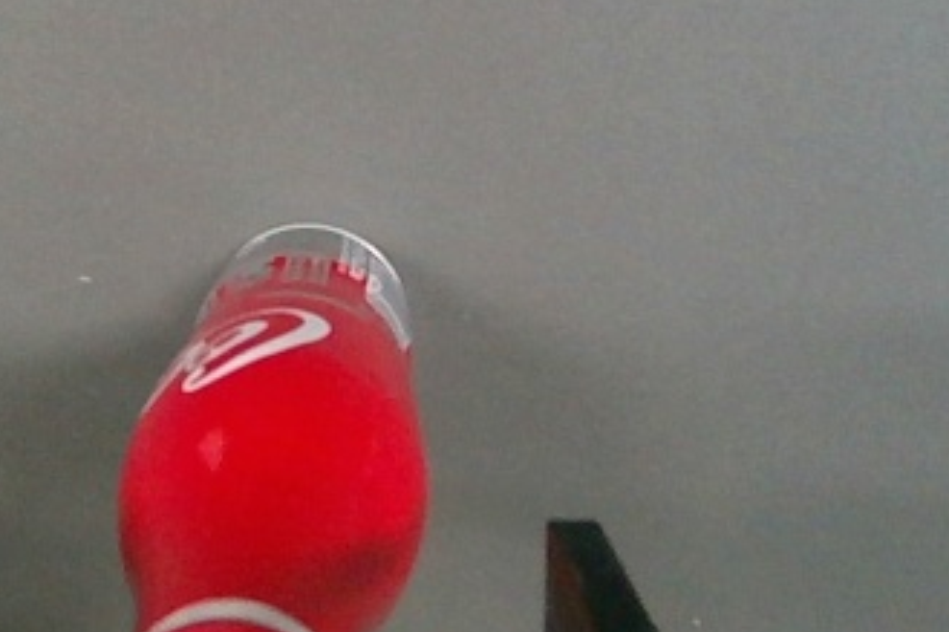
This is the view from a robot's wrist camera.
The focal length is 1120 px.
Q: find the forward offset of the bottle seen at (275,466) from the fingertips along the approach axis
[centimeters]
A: 1.6 cm
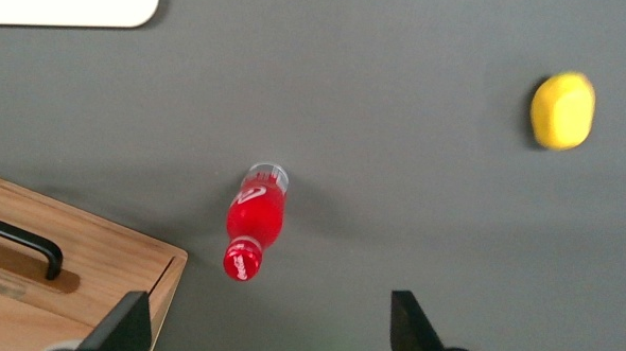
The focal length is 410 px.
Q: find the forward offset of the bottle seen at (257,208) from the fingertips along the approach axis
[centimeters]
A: 21.4 cm
